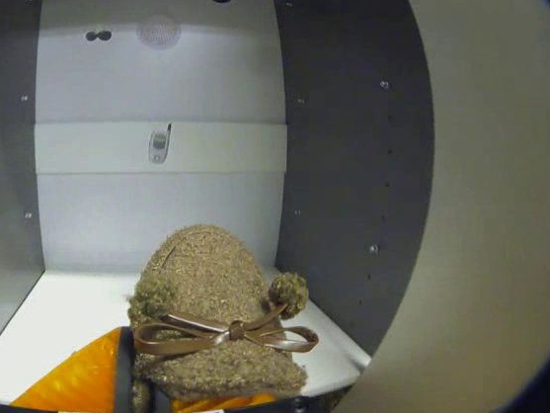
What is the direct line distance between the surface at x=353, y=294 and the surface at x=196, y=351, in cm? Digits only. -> 23.8
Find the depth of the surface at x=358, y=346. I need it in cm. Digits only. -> 29.6
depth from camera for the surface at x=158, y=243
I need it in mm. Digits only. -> 431
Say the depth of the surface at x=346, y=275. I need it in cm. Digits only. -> 33.9
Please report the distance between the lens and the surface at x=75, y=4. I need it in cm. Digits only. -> 30.6
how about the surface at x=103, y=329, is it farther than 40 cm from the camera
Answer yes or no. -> no
